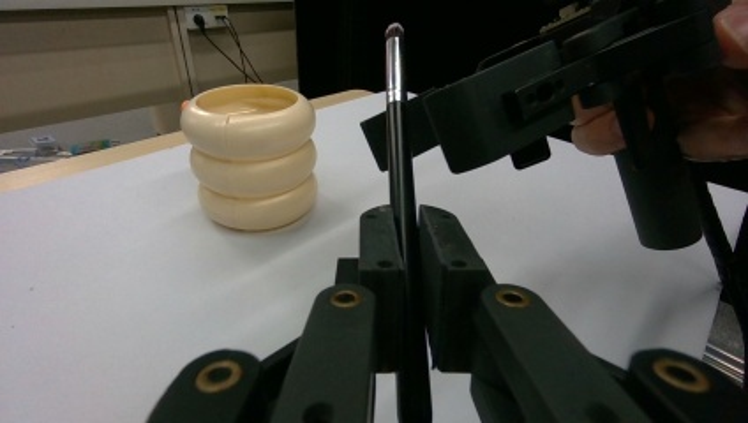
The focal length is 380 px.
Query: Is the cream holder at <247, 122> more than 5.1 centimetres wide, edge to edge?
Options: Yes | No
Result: Yes
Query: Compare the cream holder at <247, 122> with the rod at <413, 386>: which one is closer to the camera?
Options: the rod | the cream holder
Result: the rod
